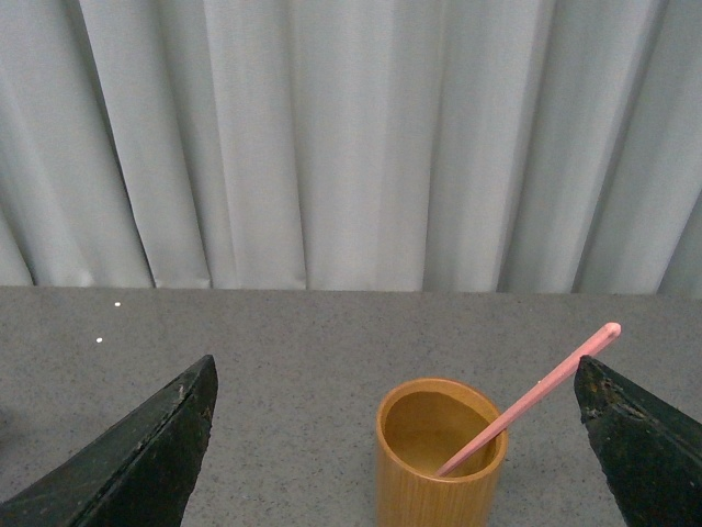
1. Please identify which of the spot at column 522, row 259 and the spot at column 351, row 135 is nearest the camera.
In the comparison between the spot at column 522, row 259 and the spot at column 351, row 135, the closer to the camera is the spot at column 351, row 135.
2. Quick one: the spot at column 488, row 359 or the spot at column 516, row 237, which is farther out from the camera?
Looking at the spot at column 516, row 237 and the spot at column 488, row 359, the one further back is the spot at column 516, row 237.
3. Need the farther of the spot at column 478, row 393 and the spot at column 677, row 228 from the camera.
Between the spot at column 478, row 393 and the spot at column 677, row 228, the more distant from the lens is the spot at column 677, row 228.
